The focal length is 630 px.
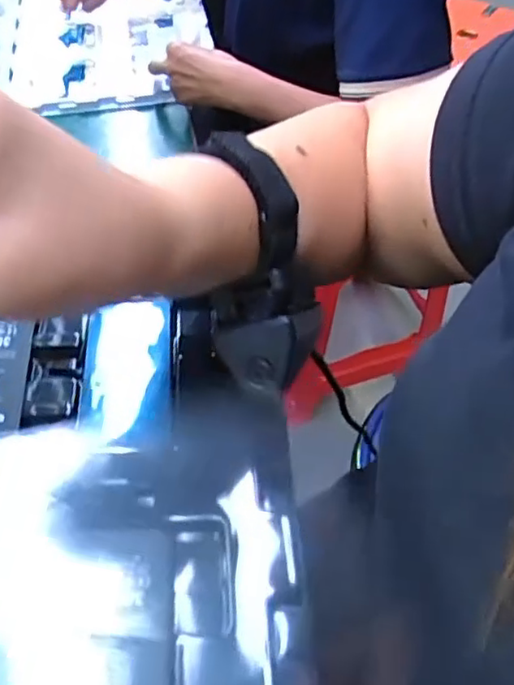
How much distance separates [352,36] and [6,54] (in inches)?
19.84

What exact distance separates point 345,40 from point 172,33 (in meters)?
0.280

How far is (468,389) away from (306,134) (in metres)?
0.142

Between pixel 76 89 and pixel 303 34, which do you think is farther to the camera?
pixel 76 89

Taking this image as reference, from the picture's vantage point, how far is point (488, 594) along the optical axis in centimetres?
18.5

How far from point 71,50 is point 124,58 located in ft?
0.258

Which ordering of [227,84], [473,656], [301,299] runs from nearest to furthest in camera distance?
[473,656] < [301,299] < [227,84]

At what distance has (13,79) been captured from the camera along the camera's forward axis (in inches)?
32.25

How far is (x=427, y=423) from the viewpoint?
0.748 feet

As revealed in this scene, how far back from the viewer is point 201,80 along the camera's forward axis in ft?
2.329

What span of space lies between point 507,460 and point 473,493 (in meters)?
0.016

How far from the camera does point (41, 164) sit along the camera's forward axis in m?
0.158

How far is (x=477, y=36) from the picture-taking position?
1452 mm

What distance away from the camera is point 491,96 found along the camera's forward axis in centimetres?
23.3

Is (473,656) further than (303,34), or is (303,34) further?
(303,34)

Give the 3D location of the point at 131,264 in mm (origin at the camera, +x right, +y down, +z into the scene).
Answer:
(-38, -24, 183)

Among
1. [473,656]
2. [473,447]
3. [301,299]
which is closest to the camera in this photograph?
[473,656]

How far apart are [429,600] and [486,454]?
47 mm

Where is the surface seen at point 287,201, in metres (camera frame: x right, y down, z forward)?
(0.012, -0.060, 0.263)

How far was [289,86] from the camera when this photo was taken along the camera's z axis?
26.99 inches

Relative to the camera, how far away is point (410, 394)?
0.242 m

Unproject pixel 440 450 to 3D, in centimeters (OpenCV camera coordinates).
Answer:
(6.0, 3.5, 21.9)

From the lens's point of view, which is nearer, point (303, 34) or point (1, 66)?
point (303, 34)
